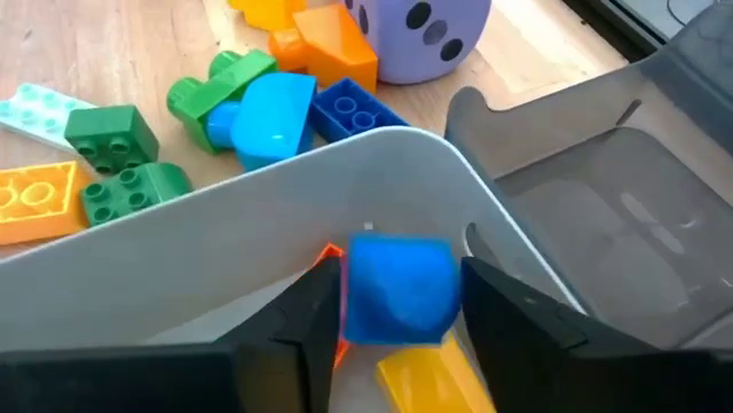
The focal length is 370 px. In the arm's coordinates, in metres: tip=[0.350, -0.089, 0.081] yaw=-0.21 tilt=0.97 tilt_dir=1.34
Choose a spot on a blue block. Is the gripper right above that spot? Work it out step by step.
Blue block: pixel (394, 286)
Going straight down, the gripper lands at: (403, 271)
Error right in the image: about -0.004 m
Error up in the image: about -0.010 m
Image right, in the arm's axes = (cos(yaw), sin(yaw)) = (cos(-0.21), sin(-0.21)) = (0.978, -0.208)
Image up, in the arm's axes = (-sin(yaw), cos(yaw)) = (0.208, 0.978)
Move = error right * image right + error up * image up = -0.004 * (0.978, -0.208) + (-0.010) * (0.208, 0.978) = (-0.006, -0.009) m
Target = tip + move = (0.350, -0.089) + (-0.006, -0.009) = (0.344, -0.098) m
Length of the move = sqrt((-0.006)^2 + (-0.009)^2) = 0.011 m
Lined up (within 0.02 m)? 0.011 < 0.02, so yes
